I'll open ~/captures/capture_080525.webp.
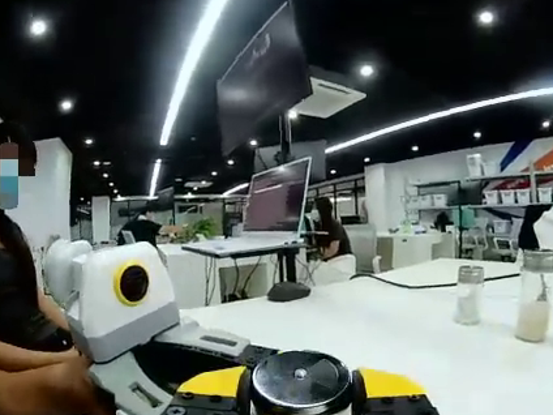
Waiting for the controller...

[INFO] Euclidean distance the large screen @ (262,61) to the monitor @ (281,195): 0.44 m
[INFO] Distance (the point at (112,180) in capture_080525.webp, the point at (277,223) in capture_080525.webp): 6.37 m
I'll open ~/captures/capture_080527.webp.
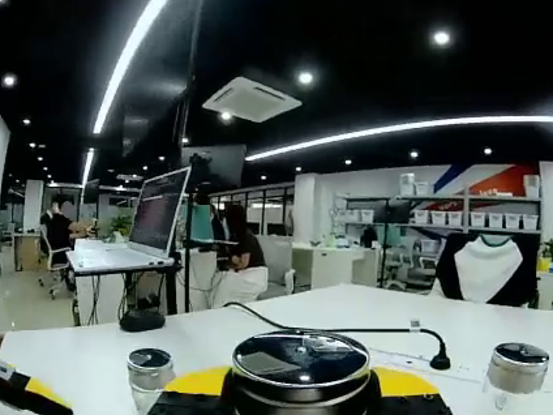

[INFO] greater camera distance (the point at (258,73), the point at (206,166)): the point at (258,73)
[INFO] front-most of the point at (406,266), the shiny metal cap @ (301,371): the shiny metal cap @ (301,371)
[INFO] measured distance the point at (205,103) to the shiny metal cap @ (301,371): 3.51 m
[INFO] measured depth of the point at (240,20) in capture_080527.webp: 2.14 m
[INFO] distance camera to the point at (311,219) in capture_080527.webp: 5.60 m
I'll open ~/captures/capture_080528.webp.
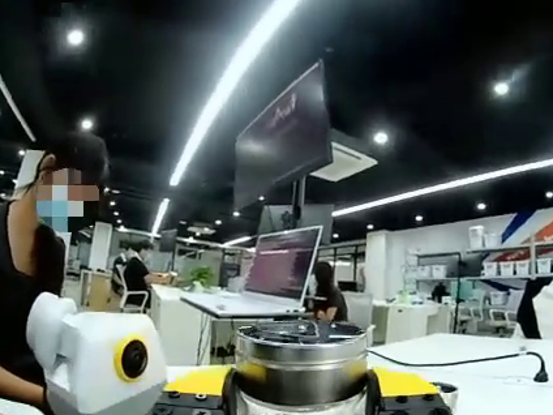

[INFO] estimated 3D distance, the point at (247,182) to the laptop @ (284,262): 0.38 m
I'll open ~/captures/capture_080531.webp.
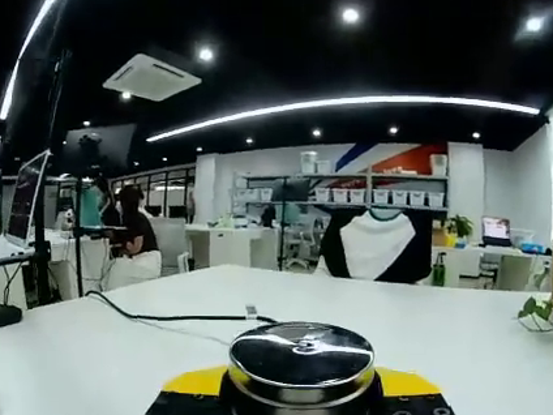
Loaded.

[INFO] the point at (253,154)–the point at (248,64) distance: 2.79 m
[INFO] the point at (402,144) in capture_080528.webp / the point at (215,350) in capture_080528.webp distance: 3.31 m
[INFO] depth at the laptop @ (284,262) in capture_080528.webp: 0.83 m
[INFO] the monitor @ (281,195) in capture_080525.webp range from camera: 0.85 m
